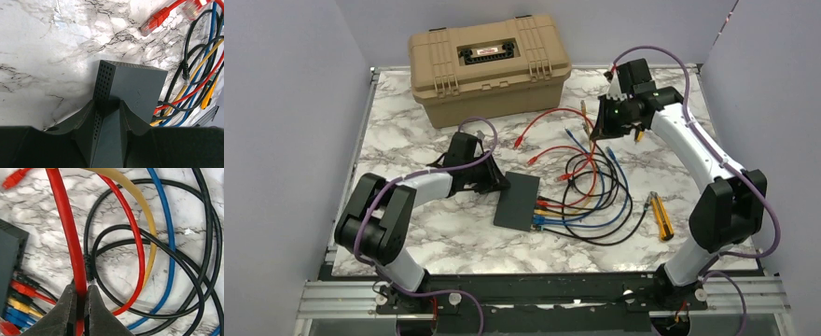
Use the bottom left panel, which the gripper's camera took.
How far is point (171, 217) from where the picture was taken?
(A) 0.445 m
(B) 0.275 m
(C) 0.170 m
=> (B)
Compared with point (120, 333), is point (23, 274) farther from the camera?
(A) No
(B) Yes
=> (B)
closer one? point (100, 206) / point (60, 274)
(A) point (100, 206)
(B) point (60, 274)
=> (A)
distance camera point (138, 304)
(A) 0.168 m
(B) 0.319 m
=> (B)
